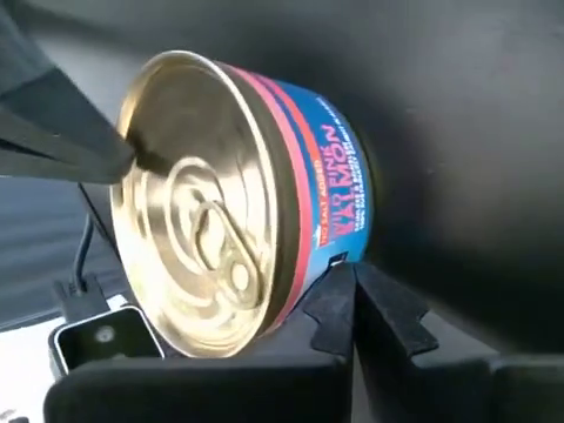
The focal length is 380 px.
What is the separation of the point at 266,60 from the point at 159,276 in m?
0.09

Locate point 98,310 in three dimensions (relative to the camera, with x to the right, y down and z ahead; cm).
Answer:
(-10.4, 5.7, 22.8)

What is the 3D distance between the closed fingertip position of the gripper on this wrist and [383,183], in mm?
28

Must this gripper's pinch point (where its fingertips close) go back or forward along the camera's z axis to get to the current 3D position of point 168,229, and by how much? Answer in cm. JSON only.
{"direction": "forward", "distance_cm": 2.4}

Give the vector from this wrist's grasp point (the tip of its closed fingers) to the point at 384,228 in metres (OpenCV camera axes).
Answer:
(0.009, -0.013, 0.004)

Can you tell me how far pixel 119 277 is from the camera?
253 mm

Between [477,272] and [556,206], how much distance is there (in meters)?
0.02

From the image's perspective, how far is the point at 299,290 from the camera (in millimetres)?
99

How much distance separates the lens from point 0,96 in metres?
0.12

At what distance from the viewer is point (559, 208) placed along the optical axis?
0.08 m

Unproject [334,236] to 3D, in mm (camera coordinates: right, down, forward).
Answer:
(14, 7, 101)

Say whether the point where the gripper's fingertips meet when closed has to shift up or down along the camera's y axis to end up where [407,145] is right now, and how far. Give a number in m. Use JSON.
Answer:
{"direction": "up", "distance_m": 0.037}

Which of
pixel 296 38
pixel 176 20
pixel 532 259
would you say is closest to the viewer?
pixel 532 259

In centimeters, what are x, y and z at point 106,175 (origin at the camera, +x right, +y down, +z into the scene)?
(-5.7, -1.2, 13.2)

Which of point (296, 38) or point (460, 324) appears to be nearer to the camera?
point (460, 324)

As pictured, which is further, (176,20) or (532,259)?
(176,20)

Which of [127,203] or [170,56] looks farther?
[127,203]

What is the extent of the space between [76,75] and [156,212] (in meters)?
0.22

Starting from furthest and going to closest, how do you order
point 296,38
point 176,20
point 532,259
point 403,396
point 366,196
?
point 176,20, point 296,38, point 366,196, point 532,259, point 403,396

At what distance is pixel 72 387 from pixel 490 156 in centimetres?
9.1

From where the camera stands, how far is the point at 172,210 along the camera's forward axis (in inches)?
5.06

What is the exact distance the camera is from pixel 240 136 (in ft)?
0.32

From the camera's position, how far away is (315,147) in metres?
0.10

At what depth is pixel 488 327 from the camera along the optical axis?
9.2 centimetres

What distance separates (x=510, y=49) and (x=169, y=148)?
99mm

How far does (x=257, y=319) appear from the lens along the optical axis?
0.325ft
